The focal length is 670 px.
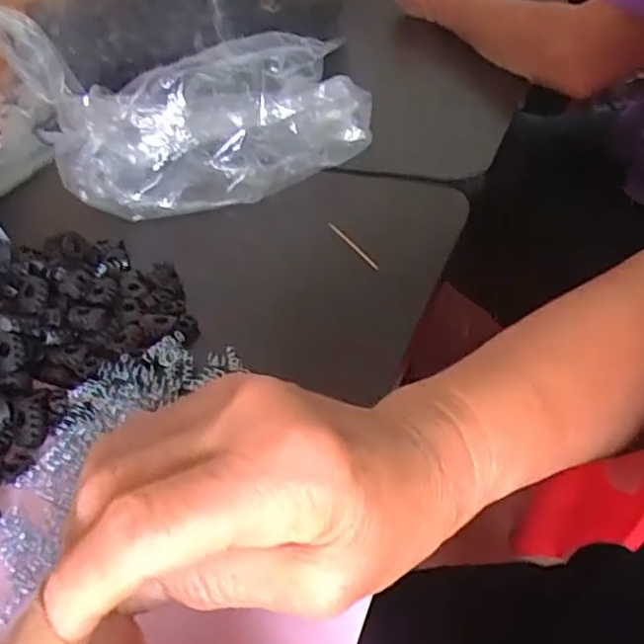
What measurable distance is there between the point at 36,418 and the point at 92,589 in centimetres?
17.2

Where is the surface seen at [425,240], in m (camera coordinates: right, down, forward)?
(0.076, -0.060, 0.492)

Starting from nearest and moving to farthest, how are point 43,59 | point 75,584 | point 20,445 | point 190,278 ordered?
point 75,584
point 20,445
point 190,278
point 43,59

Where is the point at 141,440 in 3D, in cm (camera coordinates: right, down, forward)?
(-5.3, 3.5, 19.8)

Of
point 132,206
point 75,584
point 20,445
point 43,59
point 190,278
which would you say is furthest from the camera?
point 43,59

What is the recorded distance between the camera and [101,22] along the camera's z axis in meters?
0.588

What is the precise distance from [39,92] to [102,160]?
182 millimetres

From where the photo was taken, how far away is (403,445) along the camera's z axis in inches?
8.35

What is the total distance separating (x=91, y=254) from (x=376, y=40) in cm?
47.4

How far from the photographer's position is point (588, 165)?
761 millimetres

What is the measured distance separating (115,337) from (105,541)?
0.213m

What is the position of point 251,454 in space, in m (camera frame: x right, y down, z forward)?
(-0.018, 0.034, 0.172)

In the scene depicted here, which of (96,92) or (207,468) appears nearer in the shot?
(207,468)

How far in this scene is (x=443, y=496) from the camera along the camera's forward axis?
0.704 ft

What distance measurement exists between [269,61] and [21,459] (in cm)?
36.3

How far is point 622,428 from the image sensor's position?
28.4 cm

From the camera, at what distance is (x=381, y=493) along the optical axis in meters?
0.191

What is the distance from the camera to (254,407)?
7.09 inches

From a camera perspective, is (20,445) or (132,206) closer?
(20,445)

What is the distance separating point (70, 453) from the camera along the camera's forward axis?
30.2cm

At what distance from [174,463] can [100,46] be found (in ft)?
1.679

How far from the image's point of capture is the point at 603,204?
78.5cm

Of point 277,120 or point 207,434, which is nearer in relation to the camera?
point 207,434
